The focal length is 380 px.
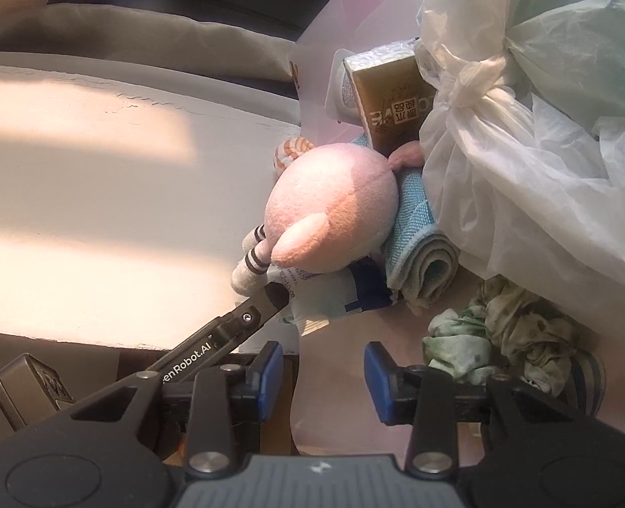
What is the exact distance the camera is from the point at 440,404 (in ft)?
0.248

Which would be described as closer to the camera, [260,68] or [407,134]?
[407,134]

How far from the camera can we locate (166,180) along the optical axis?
1.298 ft

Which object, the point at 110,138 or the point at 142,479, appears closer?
the point at 142,479

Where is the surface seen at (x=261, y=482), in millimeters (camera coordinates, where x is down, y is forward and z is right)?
(36, 53, -8)

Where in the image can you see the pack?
[331, 297]

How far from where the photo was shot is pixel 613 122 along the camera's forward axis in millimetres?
76

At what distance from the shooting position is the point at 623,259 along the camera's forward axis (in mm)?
77

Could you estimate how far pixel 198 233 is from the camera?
1.306ft

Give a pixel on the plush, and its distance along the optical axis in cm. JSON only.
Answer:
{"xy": [336, 216], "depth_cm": 21.0}

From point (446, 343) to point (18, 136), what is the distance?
1.472 ft

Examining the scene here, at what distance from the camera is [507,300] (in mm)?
153

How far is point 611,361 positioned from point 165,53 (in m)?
0.561

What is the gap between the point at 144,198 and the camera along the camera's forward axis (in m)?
0.375

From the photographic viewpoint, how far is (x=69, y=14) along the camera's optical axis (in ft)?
1.207

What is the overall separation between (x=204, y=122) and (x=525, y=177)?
0.418 metres

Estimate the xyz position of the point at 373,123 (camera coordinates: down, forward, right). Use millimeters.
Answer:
(-87, 241, 40)

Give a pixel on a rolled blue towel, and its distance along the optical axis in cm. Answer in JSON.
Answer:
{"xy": [417, 257], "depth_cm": 21.2}

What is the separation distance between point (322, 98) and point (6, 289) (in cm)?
37.0

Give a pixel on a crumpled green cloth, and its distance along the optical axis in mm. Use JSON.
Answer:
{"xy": [493, 333], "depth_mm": 159}

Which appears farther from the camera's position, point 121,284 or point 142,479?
point 121,284
